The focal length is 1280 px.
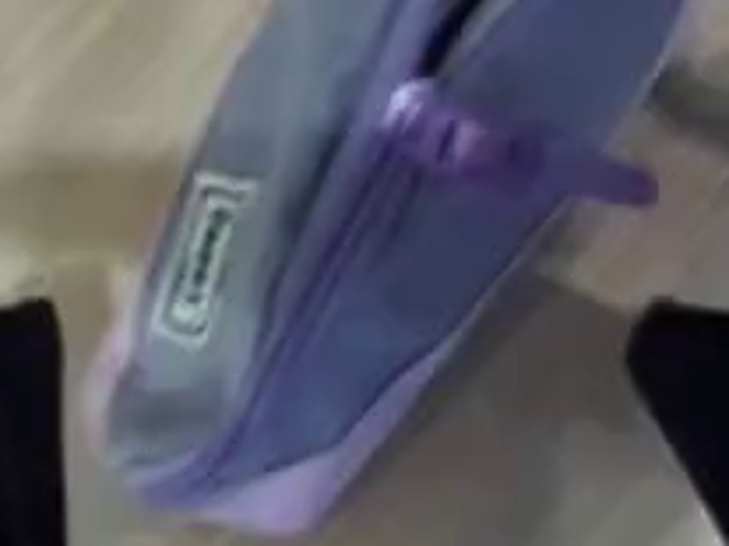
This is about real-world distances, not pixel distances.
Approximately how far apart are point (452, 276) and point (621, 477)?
97mm

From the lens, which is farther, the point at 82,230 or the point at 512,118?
the point at 82,230

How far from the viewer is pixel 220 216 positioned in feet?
0.932

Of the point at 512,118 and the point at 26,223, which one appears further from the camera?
the point at 26,223

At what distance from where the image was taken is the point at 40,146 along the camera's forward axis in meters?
0.344

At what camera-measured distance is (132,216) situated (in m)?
0.347

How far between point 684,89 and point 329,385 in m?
0.138

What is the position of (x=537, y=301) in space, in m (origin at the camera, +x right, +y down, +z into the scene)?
(0.043, 0.007, 0.357)

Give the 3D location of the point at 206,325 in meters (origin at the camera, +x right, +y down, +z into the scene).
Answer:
(-0.034, 0.012, 0.281)

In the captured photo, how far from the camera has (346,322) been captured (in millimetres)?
268

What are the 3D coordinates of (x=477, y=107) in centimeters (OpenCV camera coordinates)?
(2.0, -3.2, 25.7)

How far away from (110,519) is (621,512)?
0.133 metres

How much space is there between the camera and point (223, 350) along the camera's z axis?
0.273m

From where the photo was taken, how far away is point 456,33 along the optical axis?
260 mm

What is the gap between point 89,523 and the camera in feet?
1.129

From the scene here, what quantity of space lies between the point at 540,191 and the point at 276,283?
5.8cm

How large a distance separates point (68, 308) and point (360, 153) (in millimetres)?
127

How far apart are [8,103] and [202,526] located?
0.127 metres

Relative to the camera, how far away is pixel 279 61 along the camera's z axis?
0.936 ft

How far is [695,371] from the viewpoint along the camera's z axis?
233 millimetres
